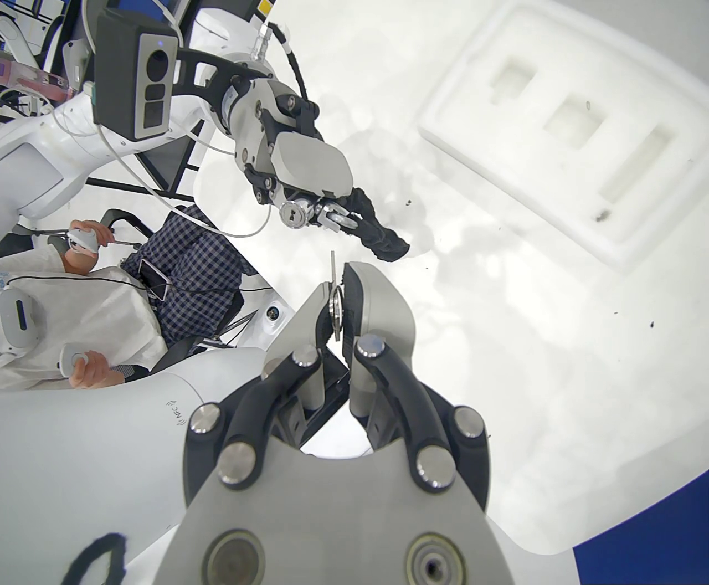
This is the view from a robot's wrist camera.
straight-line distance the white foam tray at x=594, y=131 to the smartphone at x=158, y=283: 39.5 inches
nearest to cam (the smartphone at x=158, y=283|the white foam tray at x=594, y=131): the white foam tray
